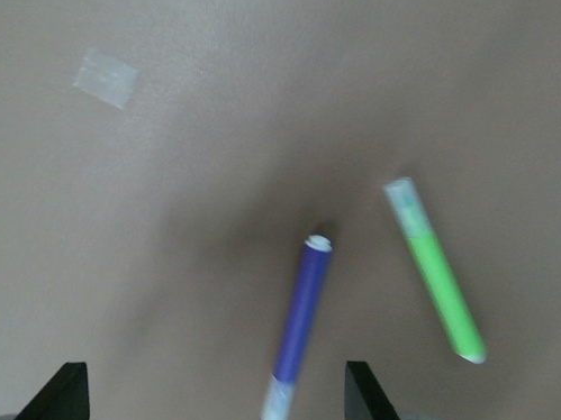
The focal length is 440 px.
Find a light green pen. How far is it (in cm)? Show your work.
Pixel: (401, 193)
Edge pixels: (423, 278), (449, 266)
Apparent size = √((449 - 423)² + (278 - 266)²) = 29 px
Physical size ≈ 1.7 cm
Depth = focal length × physical size / apparent size = 440 × 1.7 / 29 = 25.8 cm
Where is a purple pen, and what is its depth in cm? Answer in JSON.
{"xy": [316, 249], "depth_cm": 25.8}
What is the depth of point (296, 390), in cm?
28.8
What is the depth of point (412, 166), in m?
0.261
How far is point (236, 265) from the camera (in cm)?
26.8
